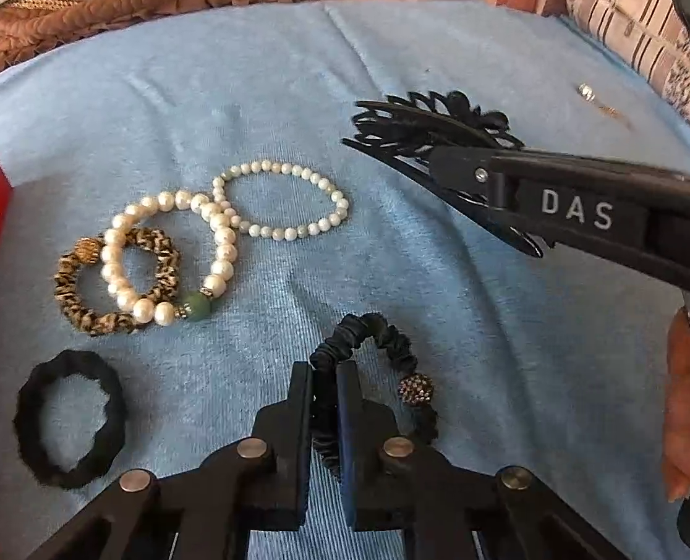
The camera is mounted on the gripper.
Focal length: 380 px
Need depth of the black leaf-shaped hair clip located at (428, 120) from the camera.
15.3 cm from the camera.
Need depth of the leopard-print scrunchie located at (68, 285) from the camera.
13.6 cm from the camera.
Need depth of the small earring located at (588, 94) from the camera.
29.9 cm from the camera.
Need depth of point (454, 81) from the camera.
26.8 cm from the camera.
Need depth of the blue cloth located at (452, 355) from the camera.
15.1 cm from the camera.
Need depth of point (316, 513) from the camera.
11.2 cm from the camera.
